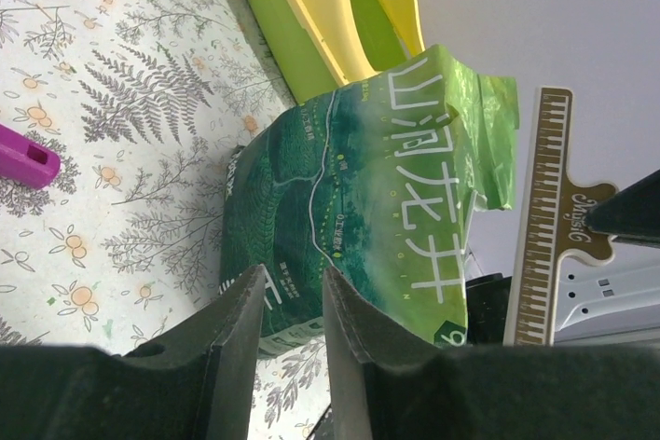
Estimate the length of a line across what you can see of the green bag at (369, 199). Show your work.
Actual size: about 22.9 cm
Endpoints: (225, 209), (513, 191)
Size in pixels = sqrt((513 - 225)^2 + (209 - 191)^2) = 289 px
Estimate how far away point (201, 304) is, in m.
0.316
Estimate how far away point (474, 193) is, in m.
0.280
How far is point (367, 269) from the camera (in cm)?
25.4
